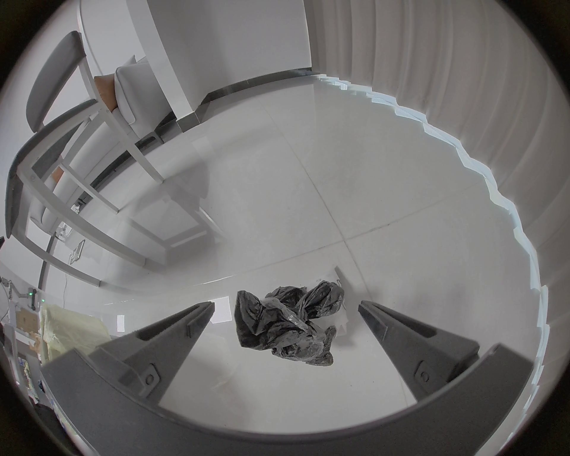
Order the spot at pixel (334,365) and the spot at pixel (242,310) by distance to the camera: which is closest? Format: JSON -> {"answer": "spot at pixel (242,310)"}
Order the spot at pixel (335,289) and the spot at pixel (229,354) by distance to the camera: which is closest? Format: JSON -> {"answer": "spot at pixel (335,289)"}
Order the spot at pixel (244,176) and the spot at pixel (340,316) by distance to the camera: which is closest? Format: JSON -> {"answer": "spot at pixel (340,316)"}
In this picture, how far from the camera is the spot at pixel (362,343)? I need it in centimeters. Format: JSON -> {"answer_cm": 19.7}
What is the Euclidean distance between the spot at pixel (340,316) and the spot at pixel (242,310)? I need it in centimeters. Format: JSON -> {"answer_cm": 20.5}
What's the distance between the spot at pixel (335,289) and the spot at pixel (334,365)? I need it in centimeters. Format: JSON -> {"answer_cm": 19.3}
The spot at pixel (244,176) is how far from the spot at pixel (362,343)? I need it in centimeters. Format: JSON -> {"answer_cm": 48.5}
